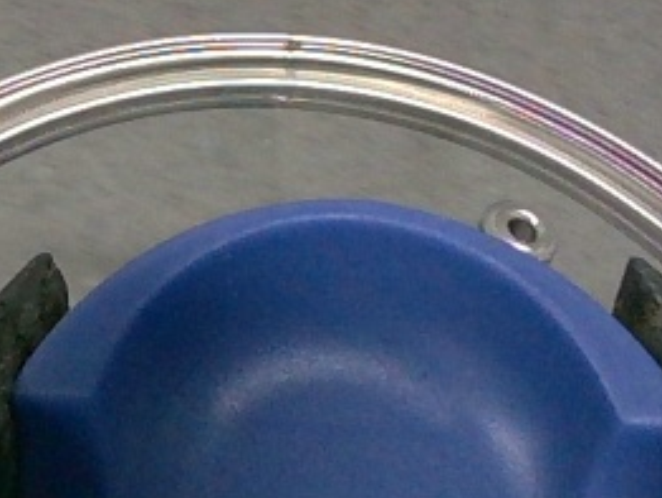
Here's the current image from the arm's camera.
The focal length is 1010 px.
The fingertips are 6.8 inches off the tabletop.
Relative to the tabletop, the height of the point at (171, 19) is 0.0 inches.
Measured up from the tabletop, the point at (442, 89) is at 6.1 inches.
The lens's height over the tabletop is 10.2 inches.
